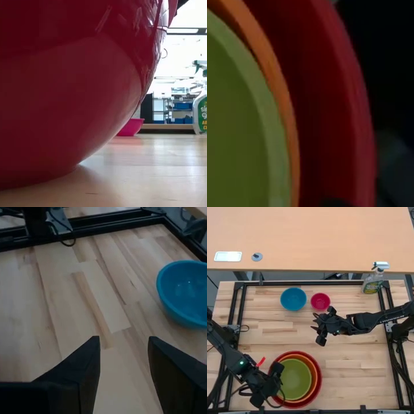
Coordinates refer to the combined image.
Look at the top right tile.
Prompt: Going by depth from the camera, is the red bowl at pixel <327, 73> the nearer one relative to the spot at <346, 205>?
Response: No

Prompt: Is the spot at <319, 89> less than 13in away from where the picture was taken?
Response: Yes

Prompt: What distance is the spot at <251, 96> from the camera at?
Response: ~14.9cm

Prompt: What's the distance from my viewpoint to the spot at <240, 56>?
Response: ~15.0cm

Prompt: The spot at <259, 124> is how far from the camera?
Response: ~14.8cm

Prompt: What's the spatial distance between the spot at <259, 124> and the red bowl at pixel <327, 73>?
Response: ~3.0cm

